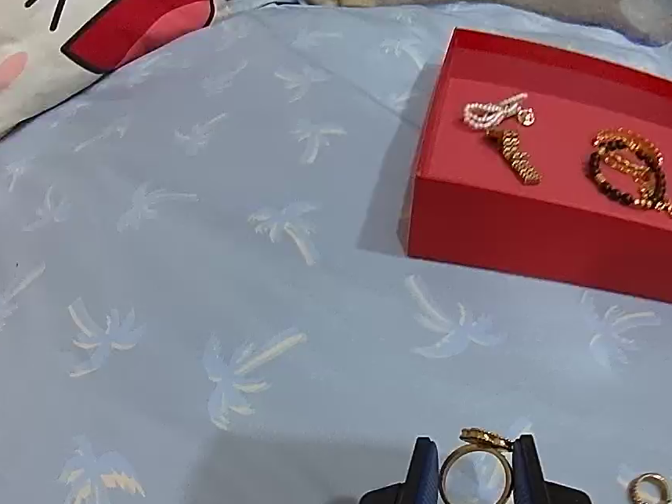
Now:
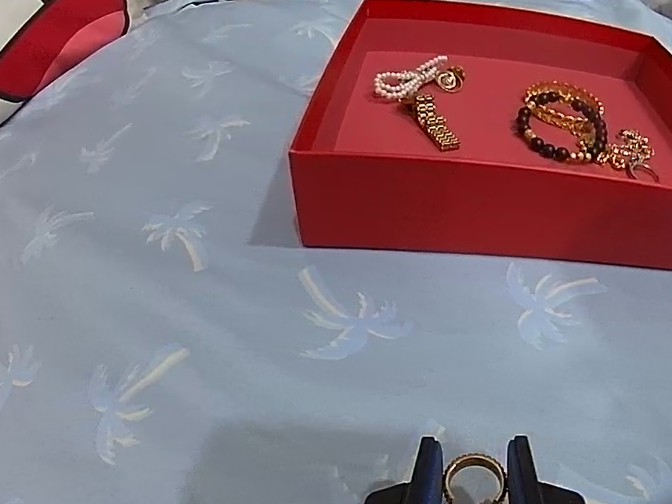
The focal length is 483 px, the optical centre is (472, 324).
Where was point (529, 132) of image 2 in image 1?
[599, 176]
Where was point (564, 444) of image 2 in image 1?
[624, 445]
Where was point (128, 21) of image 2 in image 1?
[212, 11]
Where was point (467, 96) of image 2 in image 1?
[543, 134]
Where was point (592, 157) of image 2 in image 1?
[652, 205]
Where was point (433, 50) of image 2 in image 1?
[515, 86]
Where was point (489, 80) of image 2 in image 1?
[563, 120]
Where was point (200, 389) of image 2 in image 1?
[317, 370]
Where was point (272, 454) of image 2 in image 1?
[386, 432]
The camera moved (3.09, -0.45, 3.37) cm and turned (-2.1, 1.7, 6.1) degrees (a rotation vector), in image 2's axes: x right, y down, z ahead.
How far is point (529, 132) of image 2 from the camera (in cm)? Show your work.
Match in image 1: (599, 176)
Lens distortion: too large to triangulate
Estimated depth ~ 27.3 cm
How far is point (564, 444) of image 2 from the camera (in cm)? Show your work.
Match in image 1: (624, 445)
Lens distortion: too large to triangulate
Estimated depth ~ 16.0 cm
